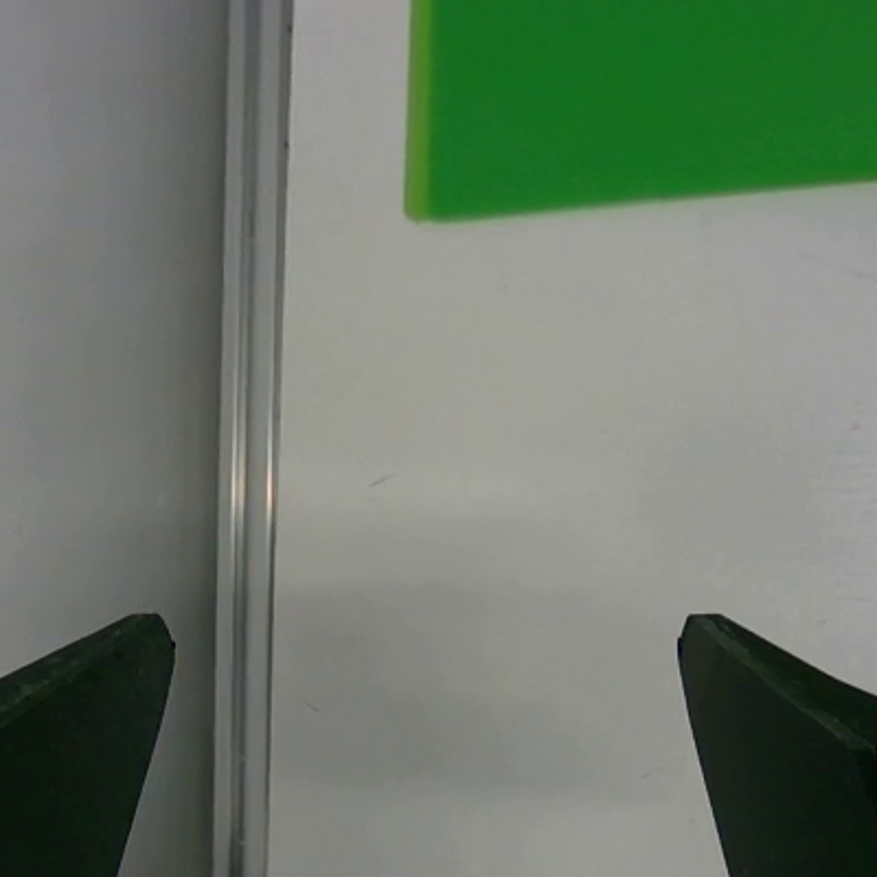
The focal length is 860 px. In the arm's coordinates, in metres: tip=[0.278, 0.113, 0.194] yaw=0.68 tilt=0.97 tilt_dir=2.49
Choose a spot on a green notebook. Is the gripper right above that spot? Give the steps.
Green notebook: pixel (549, 104)
Spot straight below the gripper: (607, 599)
Offset right in the image ≈ -0.019 m
Offset up in the image ≈ 0.199 m
Image right, in the arm's axes = (cos(yaw), sin(yaw)) = (cos(0.68), sin(0.68)) = (0.778, 0.629)
Image up, in the arm's axes = (-sin(yaw), cos(yaw)) = (-0.629, 0.778)
Move = offset right · image right + offset up · image up = -0.019 · (0.778, 0.629) + 0.199 · (-0.629, 0.778) = (-0.140, 0.143) m
Target = tip + move = (0.278, 0.113) + (-0.140, 0.143) = (0.138, 0.256) m
Distance to move = √((-0.140)² + 0.143²) = 0.200 m
Lined up (within 0.02 m)? 0.200 ≥ 0.02, so no
